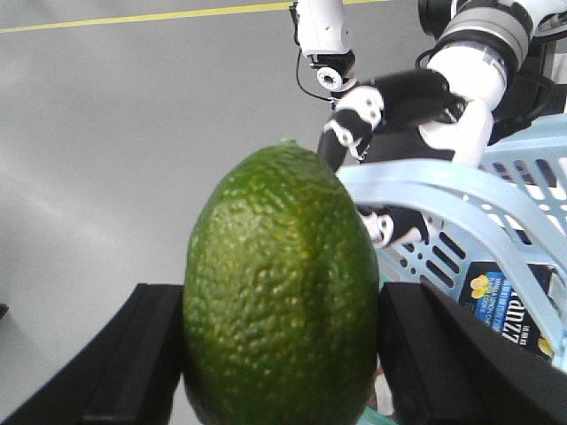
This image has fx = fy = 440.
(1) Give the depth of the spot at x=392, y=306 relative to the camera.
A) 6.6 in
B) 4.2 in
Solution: B
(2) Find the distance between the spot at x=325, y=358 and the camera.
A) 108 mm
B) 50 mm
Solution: A
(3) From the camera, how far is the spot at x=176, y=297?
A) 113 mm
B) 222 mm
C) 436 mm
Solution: A
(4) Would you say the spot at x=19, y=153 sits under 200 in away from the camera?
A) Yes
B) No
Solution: A
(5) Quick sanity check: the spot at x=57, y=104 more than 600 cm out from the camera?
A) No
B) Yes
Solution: A
